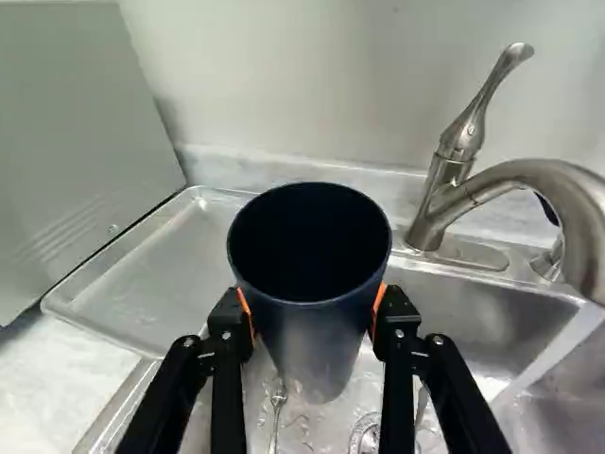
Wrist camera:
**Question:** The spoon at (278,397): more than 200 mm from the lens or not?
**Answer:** yes

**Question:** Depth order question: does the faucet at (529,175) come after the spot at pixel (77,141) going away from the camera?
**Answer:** no

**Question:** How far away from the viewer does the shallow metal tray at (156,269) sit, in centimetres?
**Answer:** around 34.1 cm

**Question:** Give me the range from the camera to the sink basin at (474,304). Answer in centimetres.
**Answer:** around 34.7 cm

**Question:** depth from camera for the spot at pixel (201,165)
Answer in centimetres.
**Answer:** around 48.5 cm

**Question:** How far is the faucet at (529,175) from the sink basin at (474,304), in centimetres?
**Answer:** around 25.3 cm

